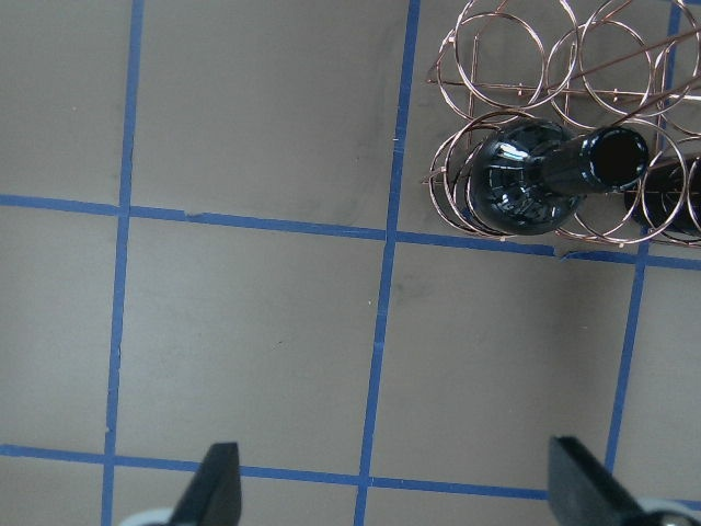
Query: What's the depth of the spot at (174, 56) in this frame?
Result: 449 mm.
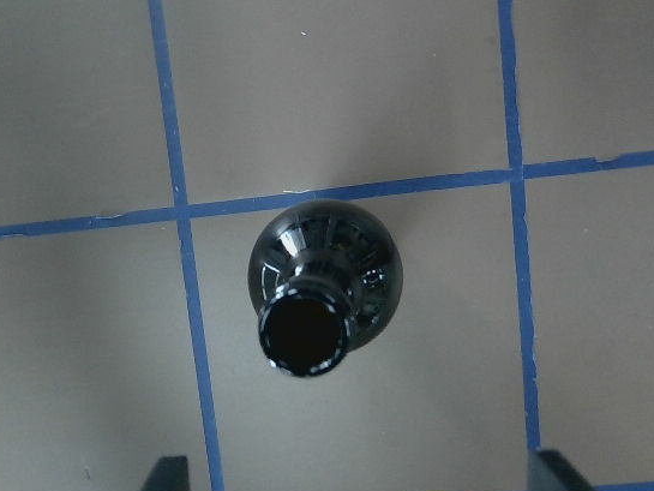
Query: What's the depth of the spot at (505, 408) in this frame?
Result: 408 mm.
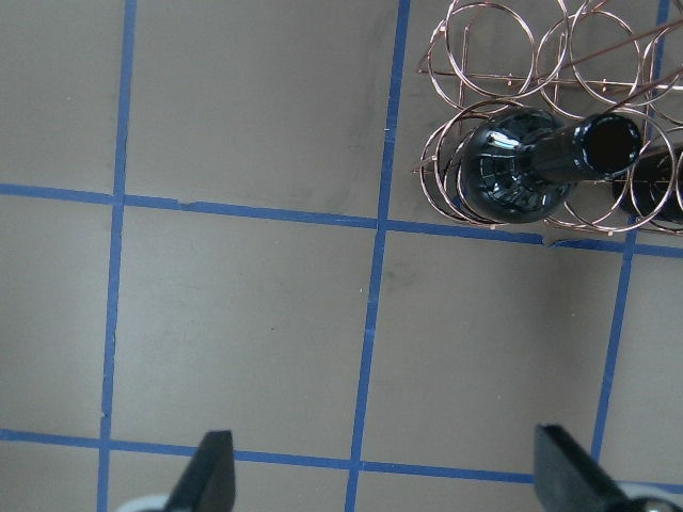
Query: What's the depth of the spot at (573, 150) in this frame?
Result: 212 mm.
